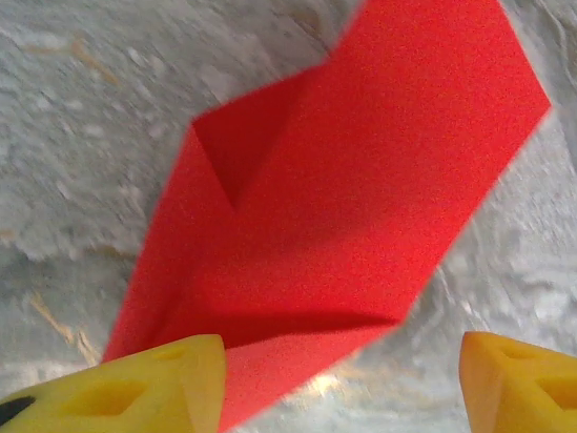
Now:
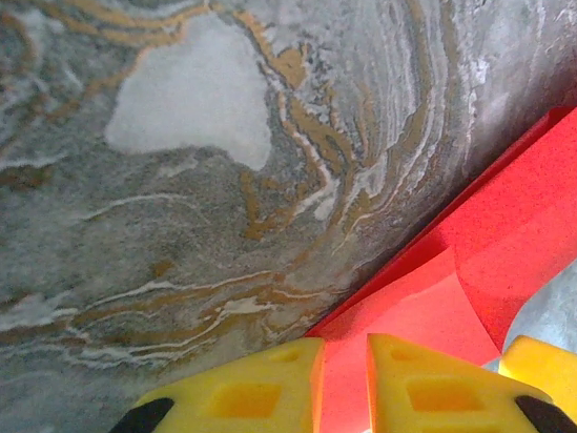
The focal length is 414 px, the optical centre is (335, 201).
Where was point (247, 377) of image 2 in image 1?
moved
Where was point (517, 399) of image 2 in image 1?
on the gripper
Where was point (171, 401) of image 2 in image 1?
on the gripper
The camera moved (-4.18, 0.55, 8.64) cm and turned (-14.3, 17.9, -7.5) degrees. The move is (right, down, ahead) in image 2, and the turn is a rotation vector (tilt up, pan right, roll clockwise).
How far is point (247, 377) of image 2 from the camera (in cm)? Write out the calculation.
Match in image 1: it moved, so can't triangulate
Depth ≈ 7.0 cm
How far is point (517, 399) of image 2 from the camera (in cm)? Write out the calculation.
Match in image 1: it moves with the camera, so can't triangulate
Depth ≈ 6.1 cm
